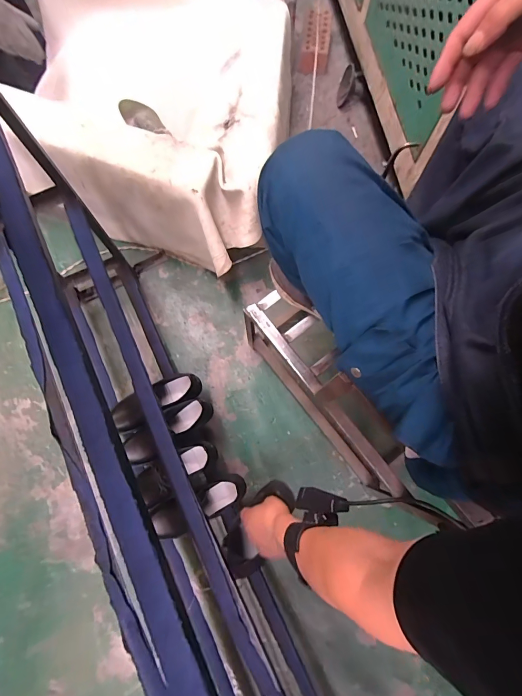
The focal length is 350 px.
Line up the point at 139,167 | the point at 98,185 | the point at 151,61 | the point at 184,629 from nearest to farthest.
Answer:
the point at 184,629 → the point at 139,167 → the point at 98,185 → the point at 151,61

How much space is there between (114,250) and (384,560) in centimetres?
101.6

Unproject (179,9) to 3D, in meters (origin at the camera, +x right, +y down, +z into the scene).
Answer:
(-0.238, -0.988, 1.017)

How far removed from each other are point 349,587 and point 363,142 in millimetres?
1456

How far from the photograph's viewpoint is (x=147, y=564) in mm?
324

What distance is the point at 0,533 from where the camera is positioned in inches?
37.39

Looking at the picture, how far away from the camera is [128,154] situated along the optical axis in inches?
33.06

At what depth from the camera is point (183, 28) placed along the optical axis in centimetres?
107.7

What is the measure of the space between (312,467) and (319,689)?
51.2 centimetres

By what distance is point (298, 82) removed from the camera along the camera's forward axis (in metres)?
1.367

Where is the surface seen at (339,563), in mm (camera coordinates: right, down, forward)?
(75, 206, 334)

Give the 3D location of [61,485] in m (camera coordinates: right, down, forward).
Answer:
(-0.567, 0.392, 0.990)

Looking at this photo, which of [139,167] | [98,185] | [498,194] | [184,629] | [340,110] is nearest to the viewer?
[184,629]

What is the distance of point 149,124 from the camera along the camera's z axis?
3.232 feet

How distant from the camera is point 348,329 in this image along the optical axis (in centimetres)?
39.3

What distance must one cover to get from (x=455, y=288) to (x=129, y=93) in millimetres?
1360

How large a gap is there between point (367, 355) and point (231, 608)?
0.489 m

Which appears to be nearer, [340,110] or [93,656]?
[93,656]

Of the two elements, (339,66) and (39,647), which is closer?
(39,647)

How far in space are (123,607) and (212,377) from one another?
23.94 inches

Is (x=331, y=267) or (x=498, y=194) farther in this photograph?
(x=498, y=194)

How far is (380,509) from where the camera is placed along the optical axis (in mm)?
997

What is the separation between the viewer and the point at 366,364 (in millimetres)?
397
